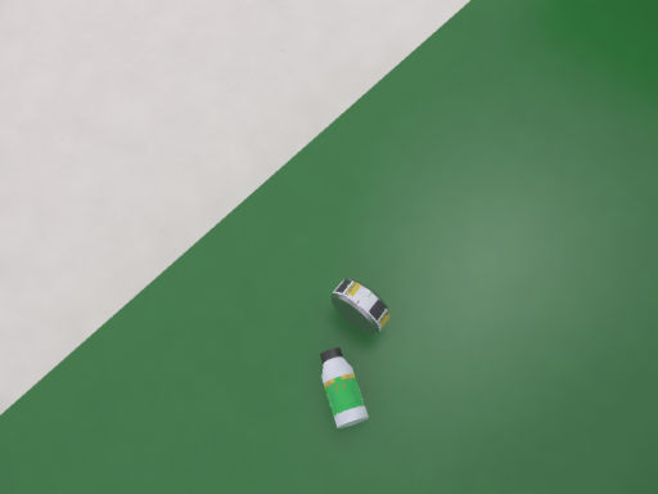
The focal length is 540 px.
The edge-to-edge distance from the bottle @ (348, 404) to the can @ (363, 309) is 43 mm.
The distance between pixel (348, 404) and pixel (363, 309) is 125 mm.
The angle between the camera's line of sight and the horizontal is 65°.
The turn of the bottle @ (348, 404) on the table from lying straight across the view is 72°.
